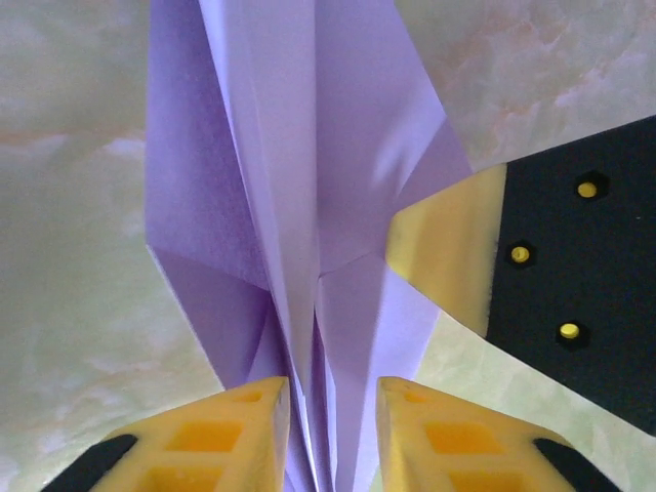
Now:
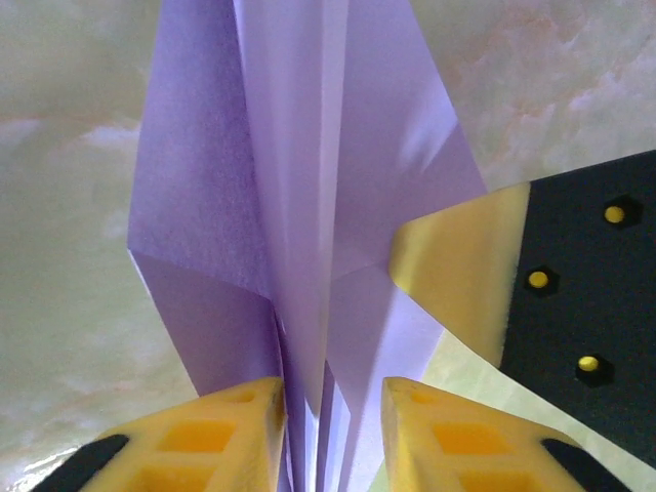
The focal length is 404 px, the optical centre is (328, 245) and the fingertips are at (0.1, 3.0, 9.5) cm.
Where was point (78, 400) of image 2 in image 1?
[103, 379]
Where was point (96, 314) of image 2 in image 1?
[118, 302]
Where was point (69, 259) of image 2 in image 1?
[94, 254]
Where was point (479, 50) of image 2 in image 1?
[461, 56]
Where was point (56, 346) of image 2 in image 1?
[84, 331]
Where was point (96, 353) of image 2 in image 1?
[119, 337]
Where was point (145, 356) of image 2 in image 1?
[160, 340]
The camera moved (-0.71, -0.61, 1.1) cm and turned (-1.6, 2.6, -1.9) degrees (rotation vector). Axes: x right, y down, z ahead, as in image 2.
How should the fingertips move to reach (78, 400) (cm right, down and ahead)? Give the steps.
Same point in image 1: (103, 379)
Lens distortion: small
With the camera's turn undone = (103, 379) rotated by (1.6, -2.6, 1.9) degrees = (76, 362)
Disparity in y = 362 − 400 = -38 px
Pixels from centre = 362 − 245 = 117 px
Depth = (focal length × move down − pixels from centre × move ahead) ÷ disparity = (404 × (-0.61) − 117 × 1.1) ÷ (-38) = (-246.44 − 128.7) ÷ (-38) = -375.14 ÷ (-38) = 9.9 cm
Right of the camera = (x − centre x) × depth ÷ focal length = (78 − 328) × 9.9 ÷ 404 = -6.1 cm
Down from the camera = (y − centre y) × depth ÷ focal length = (400 − 245) × 9.9 ÷ 404 = 3.8 cm
Offset = (right, down, depth) − fingertips = (-6.1, 3.8, 9.9) − (0.1, 3.0, 9.5) = (-6.2, 0.8, 0.4) cm
Is that point where the fingertips would close? no
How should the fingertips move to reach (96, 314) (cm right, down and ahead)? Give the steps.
Same point in image 1: (118, 302)
Lens distortion: small
With the camera's turn undone = (118, 302) rotated by (1.6, -2.6, 1.9) degrees = (93, 284)
Disparity in y = 284 − 314 = -30 px
Pixels from centre = 284 − 245 = 39 px
Depth = (focal length × move down − pixels from centre × move ahead) ÷ disparity = (404 × (-0.61) − 39 × 1.1) ÷ (-30) = (-246.44 − 42.9) ÷ (-30) = -289.34 ÷ (-30) = 9.6 cm
Right of the camera = (x − centre x) × depth ÷ focal length = (96 − 328) × 9.6 ÷ 404 = -5.5 cm
Down from the camera = (y − centre y) × depth ÷ focal length = (314 − 245) × 9.6 ÷ 404 = 1.6 cm
Offset = (right, down, depth) − fingertips = (-5.5, 1.6, 9.6) − (0.1, 3.0, 9.5) = (-5.6, -1.4, 0.1) cm
Is that point where the fingertips would close? no
